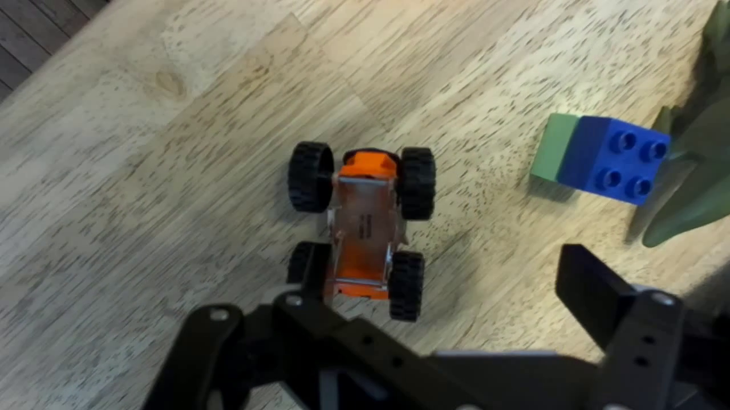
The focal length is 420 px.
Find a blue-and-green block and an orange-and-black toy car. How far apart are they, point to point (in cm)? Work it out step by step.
Blue-and-green block: pixel (604, 154), depth ≈ 17.2 cm
Orange-and-black toy car: pixel (365, 233), depth ≈ 16.5 cm
Gap in the image plane ≈ 10.3 cm
Depth gap = 17.2 − 16.5 = 0.7 cm
Straight-line distance = √(gap in the image plane² + depth gap²) = √(10.3² + 0.7²) = 10.3 cm
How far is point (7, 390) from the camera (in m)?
0.18
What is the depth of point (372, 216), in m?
0.16
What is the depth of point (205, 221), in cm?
18.2
